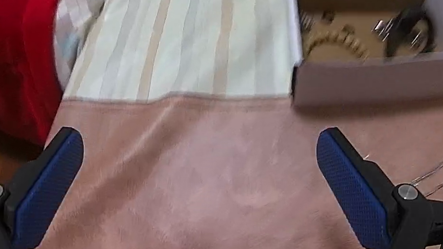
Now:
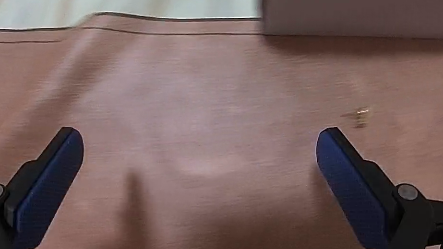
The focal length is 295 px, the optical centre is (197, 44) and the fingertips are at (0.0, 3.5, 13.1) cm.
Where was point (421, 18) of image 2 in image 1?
[409, 88]
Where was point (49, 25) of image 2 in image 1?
[133, 99]
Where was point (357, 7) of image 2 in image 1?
[358, 87]
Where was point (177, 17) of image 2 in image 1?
[233, 96]
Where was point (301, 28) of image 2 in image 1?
[321, 102]
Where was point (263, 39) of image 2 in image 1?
[294, 109]
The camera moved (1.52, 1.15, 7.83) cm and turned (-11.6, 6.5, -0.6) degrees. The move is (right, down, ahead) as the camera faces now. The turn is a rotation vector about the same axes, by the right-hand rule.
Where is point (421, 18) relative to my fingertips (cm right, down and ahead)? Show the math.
Match in image 1: (409, 88)
Lens distortion: large, but it has little effect on this depth
With the camera's turn undone = (409, 88) rotated by (11.6, -6.5, 0.6) degrees = (360, 29)
Shift in x = 360 − 421 = -61 px
Pixels from centre = 360 − 197 = 163 px
Depth = (focal length × move right − pixels from centre × move ahead) / shift = (295 × 1.52 − 163 × 7.83) / (-61) = (448.4 − 1276.29) / (-61) = -827.89 / (-61) = 13.6 cm
Right of the camera ≈ 13.2 cm
Down from the camera ≈ -1.5 cm
From the fingertips = (right, down, depth) − fingertips = (13.2, -1.5, 13.6) − (0.0, 3.5, 13.1) = (13.2, -5.0, 0.5) cm
Would the fingertips close on that exact spot? no
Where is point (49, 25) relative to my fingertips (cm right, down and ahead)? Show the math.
Match in image 1: (133, 99)
Lens distortion: too large to triangulate
Depth ≈ 20.6 cm
Right of the camera ≈ -11.4 cm
Down from the camera ≈ -1.5 cm
From the fingertips = (right, down, depth) − fingertips = (-11.4, -1.5, 20.6) − (0.0, 3.5, 13.1) = (-11.4, -5.0, 7.5) cm
Would the fingertips close on that exact spot? no
